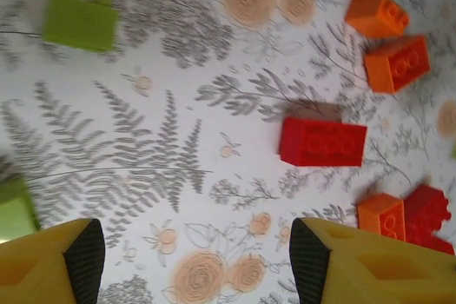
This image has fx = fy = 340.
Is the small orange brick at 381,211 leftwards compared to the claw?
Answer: no
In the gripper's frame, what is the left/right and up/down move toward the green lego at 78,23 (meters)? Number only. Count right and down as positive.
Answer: (-0.052, -0.041)
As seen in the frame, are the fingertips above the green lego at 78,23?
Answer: no
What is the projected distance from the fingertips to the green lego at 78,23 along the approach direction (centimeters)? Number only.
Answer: 8.3
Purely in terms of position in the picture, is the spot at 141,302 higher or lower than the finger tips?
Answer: lower
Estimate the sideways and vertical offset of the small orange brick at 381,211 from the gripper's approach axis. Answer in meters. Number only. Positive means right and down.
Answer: (0.152, 0.120)
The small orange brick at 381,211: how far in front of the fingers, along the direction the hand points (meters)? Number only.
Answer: 0.139
